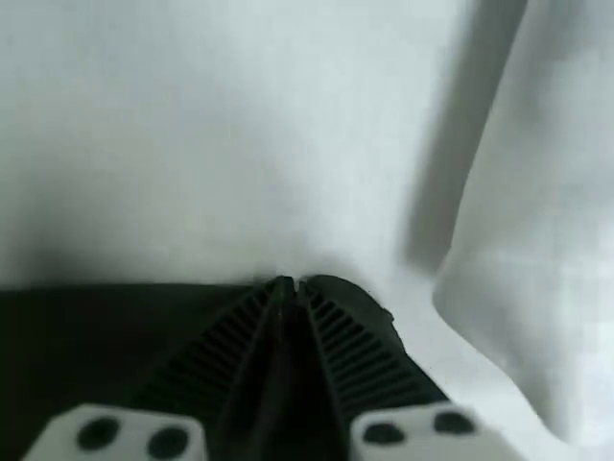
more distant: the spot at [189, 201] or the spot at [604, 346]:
The spot at [189, 201].
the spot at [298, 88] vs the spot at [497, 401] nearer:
The spot at [298, 88].
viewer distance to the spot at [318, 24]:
0.105 m.
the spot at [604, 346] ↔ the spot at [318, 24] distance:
0.096 m.
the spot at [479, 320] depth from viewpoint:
0.105 m.
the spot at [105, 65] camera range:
0.112 m.
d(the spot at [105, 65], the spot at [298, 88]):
0.050 m.
